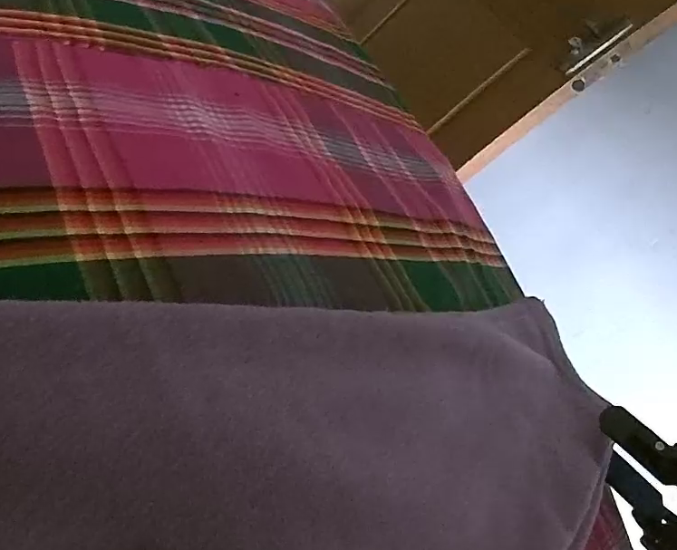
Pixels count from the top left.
In camera coordinates, pixel (220, 370) has a depth of 13.7 centimetres.
In camera coordinates, the purple fleece garment at (37, 496) has a depth of 9.0 centimetres.
In camera coordinates, pixel (357, 171) has a depth of 31.0 centimetres.
In camera coordinates, pixel (387, 37) has a depth of 143.0 centimetres.
In camera coordinates, pixel (223, 51) has a depth of 30.5 centimetres.
In camera coordinates, pixel (472, 125) has a depth of 109.8 centimetres.
The picture puts pixel (265, 176) at a depth of 24.2 centimetres.
The picture puts pixel (659, 356) at a depth of 106.4 centimetres.
